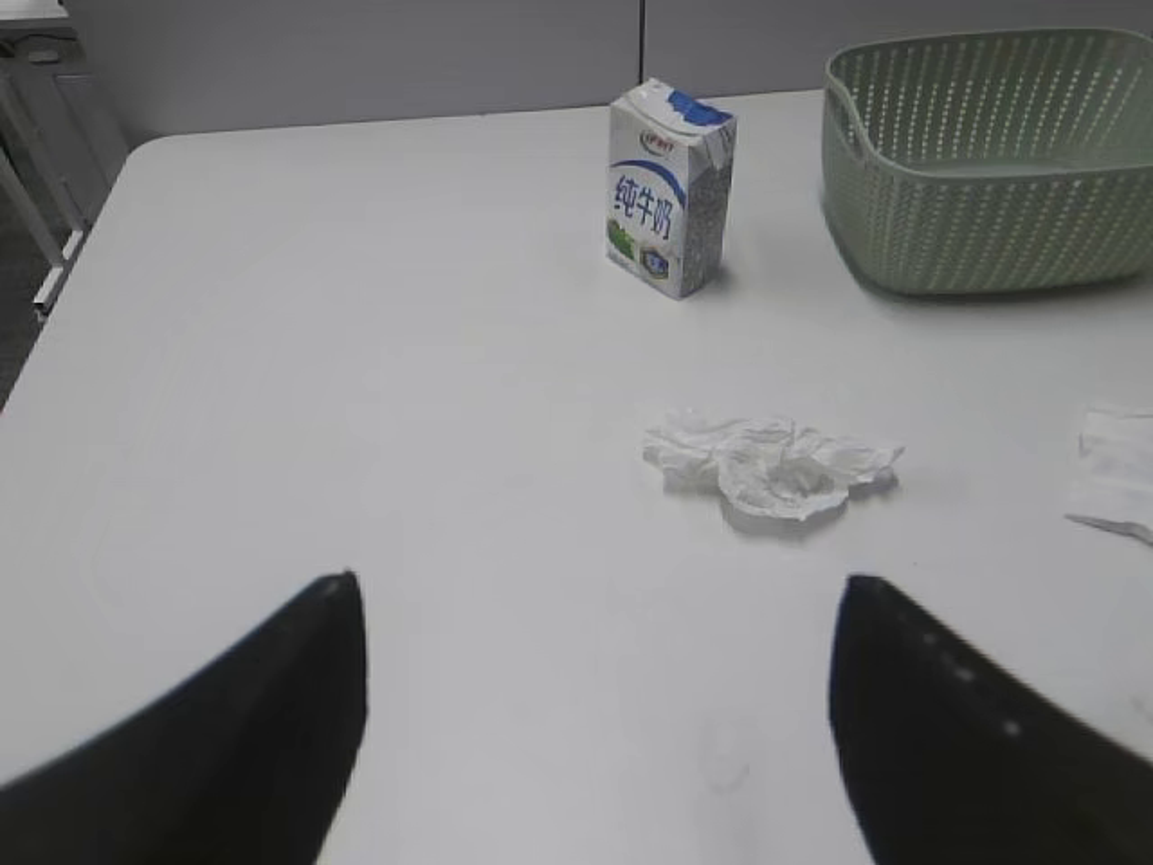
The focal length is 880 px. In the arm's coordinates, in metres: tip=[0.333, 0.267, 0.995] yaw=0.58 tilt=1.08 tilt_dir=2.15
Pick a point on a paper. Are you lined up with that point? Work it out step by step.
Paper: pixel (779, 469)
Spot straight below the gripper: below the image
Offset right in the image ≈ 0.094 m
Offset up in the image ≈ 0.205 m
Image right, in the arm's axes = (cos(yaw), sin(yaw)) = (cos(0.58), sin(0.58)) = (0.836, 0.548)
Image up, in the arm's axes = (-sin(yaw), cos(yaw)) = (-0.548, 0.836)
Move = offset right · image right + offset up · image up = 0.094 · (0.836, 0.548) + 0.205 · (-0.548, 0.836) = (-0.034, 0.223) m
Target = tip + move = (0.333, 0.267) + (-0.034, 0.223) = (0.299, 0.490) m
Length of the move = √((-0.034)² + 0.223²) = 0.226 m
Lined up (within 0.02 m)? 0.226 ≥ 0.02, so no
